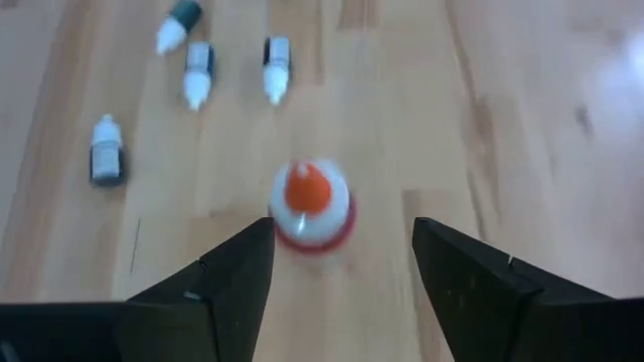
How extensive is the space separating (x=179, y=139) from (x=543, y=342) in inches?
8.69

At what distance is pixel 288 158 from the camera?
21.5 centimetres

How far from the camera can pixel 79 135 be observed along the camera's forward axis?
0.741 feet

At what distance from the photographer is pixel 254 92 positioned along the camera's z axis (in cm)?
23.2

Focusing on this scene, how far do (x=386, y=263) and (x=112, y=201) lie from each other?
0.177m

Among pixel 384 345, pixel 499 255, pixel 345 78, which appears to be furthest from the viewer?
pixel 345 78

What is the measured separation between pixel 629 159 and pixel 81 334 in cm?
28.4

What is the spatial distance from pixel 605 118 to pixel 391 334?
0.201 meters

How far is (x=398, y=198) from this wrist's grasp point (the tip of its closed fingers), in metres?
0.102

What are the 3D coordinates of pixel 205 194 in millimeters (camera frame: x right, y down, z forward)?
(-73, 10, 209)

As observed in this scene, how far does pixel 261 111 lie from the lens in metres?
0.227

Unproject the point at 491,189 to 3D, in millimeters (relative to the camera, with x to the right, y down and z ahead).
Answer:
(107, 6, 204)

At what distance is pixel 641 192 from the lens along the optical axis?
0.200m

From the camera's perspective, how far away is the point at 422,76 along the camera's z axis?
0.232 m

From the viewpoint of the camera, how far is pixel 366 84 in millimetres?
232

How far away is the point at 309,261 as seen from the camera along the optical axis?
0.193m

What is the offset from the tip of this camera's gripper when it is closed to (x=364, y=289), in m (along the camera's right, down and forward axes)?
(0.015, 0.044, 0.078)

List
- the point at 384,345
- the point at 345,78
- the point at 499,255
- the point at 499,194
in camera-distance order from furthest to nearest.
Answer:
the point at 345,78 > the point at 499,194 > the point at 384,345 > the point at 499,255

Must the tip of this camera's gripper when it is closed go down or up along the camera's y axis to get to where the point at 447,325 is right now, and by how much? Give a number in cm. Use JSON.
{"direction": "down", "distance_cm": 2.1}

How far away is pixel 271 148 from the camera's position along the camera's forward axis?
218 millimetres

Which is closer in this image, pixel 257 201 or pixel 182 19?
pixel 257 201

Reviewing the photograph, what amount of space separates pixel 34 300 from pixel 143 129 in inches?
4.74

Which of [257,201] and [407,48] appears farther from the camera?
[407,48]

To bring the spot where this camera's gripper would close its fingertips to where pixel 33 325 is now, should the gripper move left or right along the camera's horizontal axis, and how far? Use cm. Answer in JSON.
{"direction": "left", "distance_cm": 4.2}

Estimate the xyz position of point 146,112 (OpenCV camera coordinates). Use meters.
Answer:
(-0.123, -0.048, 0.230)

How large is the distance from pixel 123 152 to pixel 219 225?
0.284 feet
